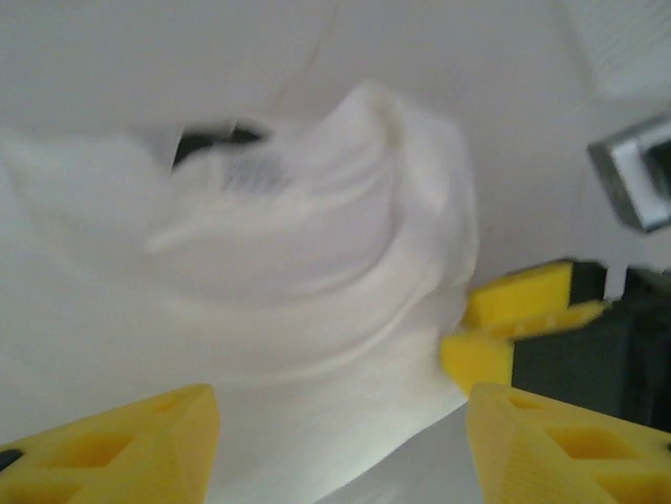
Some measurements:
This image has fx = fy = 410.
> Length of the straight line joining the surface at (242, 146) and the surface at (496, 488)?
18.5 centimeters
> Say whether the surface at (354, 124) sits closer to the lens than the surface at (58, 415) does. (yes/no)
No
> depth of the surface at (77, 191)
17.2 centimeters
> Nearer to camera: the surface at (496, 488), or the surface at (79, 299)?
The surface at (496, 488)
> What is the depth value of the surface at (242, 146)?
21.3 centimeters
> How far back from the lens is the surface at (235, 448)?
17.0 centimeters
> How far is the surface at (354, 124) to the surface at (235, 448)?
18.3 centimeters
